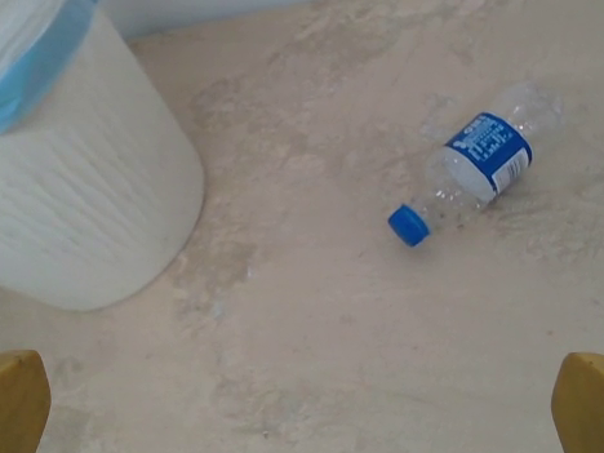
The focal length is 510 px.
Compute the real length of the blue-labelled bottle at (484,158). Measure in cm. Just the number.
16.1

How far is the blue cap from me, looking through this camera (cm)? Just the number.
38.5

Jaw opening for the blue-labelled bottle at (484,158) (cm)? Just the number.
5.6

